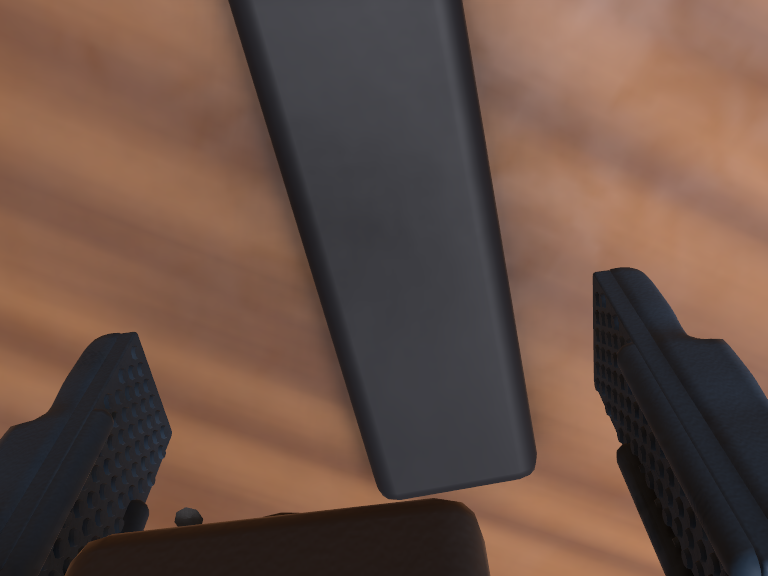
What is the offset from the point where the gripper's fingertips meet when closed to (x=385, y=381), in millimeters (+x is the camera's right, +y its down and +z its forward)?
(3, 16, 81)

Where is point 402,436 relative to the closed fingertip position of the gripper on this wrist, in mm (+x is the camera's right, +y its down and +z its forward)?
(9, 36, 92)

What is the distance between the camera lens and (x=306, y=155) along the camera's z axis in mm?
203

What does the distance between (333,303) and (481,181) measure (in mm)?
59

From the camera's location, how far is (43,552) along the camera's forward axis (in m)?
0.104

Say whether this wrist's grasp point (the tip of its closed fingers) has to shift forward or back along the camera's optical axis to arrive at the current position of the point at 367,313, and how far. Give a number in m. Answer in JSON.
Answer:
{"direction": "forward", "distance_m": 0.069}

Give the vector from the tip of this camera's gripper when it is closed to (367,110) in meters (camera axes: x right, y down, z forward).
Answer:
(-0.002, -0.063, 0.039)

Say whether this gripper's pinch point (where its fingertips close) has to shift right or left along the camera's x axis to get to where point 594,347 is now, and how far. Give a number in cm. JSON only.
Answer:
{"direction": "right", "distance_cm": 4.7}

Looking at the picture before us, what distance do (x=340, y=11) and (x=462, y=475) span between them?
15.9cm

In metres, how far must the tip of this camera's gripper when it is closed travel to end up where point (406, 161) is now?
0.069

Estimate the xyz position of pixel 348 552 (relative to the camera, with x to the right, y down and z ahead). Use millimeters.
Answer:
(-2, 18, 51)

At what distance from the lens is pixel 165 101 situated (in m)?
0.213

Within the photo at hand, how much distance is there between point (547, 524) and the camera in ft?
0.964

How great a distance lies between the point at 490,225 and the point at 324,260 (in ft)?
0.165

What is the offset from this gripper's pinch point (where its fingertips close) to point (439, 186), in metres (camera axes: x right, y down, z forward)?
(0.019, -0.044, 0.050)

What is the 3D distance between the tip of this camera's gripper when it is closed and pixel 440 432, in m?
0.100

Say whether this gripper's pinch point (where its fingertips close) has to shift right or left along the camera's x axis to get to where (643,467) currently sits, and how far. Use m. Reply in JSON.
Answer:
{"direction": "right", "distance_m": 0.048}

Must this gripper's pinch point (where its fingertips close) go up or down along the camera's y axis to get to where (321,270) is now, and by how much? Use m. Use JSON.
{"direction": "up", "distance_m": 0.020}

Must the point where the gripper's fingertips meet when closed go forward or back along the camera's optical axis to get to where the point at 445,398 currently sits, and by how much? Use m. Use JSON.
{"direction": "forward", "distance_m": 0.084}

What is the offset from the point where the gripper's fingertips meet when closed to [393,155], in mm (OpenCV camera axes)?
(6, -52, 45)
